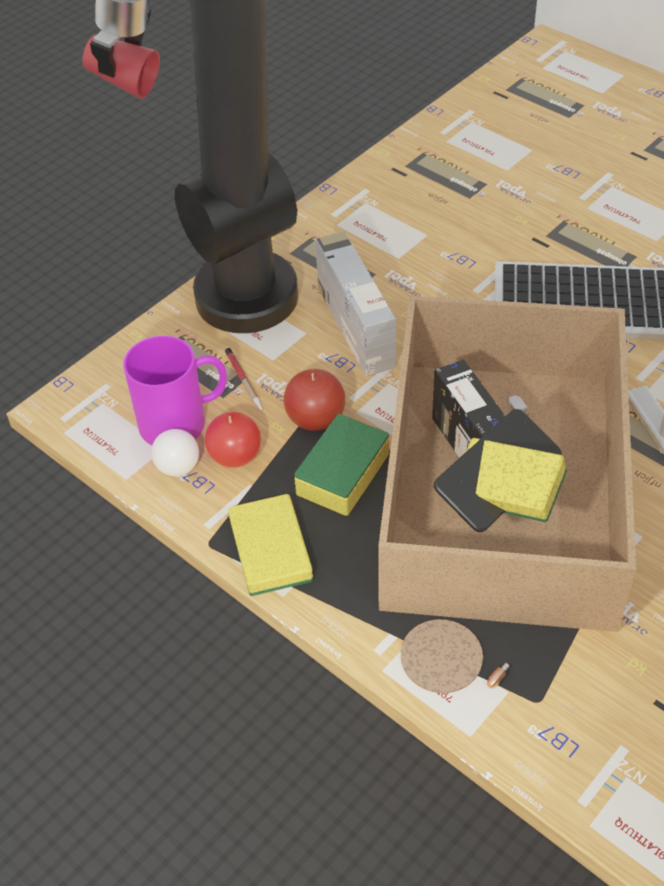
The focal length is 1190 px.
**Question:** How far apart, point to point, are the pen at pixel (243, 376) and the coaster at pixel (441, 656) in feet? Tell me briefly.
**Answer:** 1.6 feet

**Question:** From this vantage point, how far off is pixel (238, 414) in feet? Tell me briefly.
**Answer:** Somewhere near 4.7 feet.

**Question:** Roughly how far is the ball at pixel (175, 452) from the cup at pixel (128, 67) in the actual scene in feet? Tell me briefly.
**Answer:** It comes to 1.8 feet.

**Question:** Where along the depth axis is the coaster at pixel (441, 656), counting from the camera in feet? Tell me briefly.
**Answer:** The coaster at pixel (441, 656) sits about 4.2 feet away.

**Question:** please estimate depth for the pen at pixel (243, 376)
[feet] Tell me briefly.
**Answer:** Maybe 5.0 feet.

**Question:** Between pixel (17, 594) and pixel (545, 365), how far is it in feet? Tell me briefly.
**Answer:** About 4.5 feet apart.

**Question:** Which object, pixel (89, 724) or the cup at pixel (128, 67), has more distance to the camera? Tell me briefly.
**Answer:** Pixel (89, 724) sits farther back.

